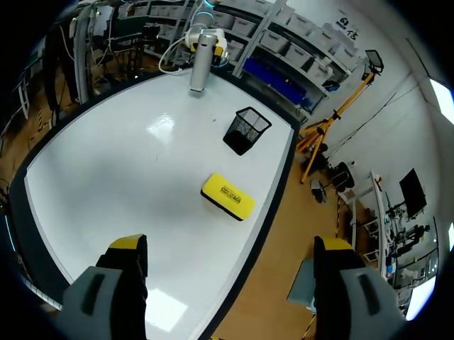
### Which lies at a shorter distance from the camera: the cup near (246,129) or the eraser near (227,196)?
A: the cup
B: the eraser
B: the eraser

### Test: the cup near (246,129) width greater than 15 cm?
A: No
B: Yes
A: No

### Give the depth of the probe near (200,67) relative to the camera.
A: 16.8 cm
B: 33.7 cm
B: 33.7 cm

### How long is the eraser near (227,196) physically?
A: 1.1 cm
B: 5.2 cm
C: 2.4 cm
D: 11.2 cm
D: 11.2 cm

